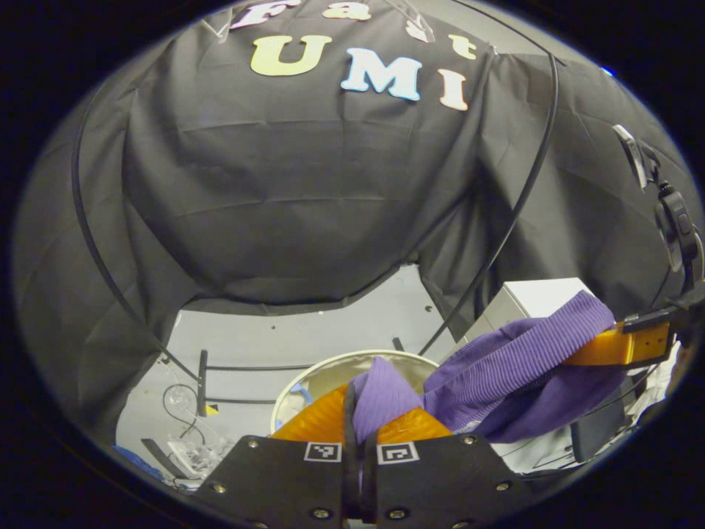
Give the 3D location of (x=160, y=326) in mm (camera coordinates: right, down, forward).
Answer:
(-940, 337, 821)

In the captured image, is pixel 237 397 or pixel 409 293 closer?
pixel 237 397

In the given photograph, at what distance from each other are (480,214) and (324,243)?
0.804 m

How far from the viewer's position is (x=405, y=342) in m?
1.049

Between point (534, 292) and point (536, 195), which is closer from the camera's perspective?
point (534, 292)

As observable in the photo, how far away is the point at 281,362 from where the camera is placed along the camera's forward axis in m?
0.915

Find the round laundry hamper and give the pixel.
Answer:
[325,375]

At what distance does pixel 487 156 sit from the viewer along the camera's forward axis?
832 mm

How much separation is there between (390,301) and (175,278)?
1.128m

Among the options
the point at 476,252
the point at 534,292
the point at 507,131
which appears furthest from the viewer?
the point at 476,252

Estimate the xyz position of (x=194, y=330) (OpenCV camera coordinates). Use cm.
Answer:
(-80.4, 37.5, 95.6)

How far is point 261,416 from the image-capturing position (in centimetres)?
71.5

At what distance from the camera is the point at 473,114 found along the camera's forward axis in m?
0.705

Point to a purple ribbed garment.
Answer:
(509, 367)

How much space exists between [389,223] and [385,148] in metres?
0.372

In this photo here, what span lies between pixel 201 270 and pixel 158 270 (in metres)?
0.224

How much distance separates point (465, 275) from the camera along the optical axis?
1197 millimetres

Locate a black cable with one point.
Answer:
[528, 188]

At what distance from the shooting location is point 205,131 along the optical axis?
1.851 feet

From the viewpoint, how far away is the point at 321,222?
92.6 centimetres
